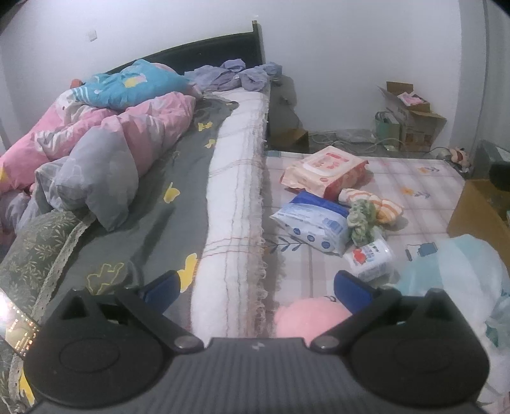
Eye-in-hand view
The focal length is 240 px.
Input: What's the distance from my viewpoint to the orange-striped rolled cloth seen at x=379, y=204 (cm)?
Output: 39.5 centimetres.
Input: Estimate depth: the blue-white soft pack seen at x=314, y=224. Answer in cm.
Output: 37.2 centimetres.
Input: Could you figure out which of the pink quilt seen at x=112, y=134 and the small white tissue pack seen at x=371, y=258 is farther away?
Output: The pink quilt.
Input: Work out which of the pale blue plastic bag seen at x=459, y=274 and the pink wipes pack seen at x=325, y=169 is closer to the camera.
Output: The pale blue plastic bag.
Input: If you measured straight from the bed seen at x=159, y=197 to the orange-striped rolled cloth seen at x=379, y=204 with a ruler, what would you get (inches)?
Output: 17.8 inches.
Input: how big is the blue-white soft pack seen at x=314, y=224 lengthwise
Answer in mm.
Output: 123 millimetres.
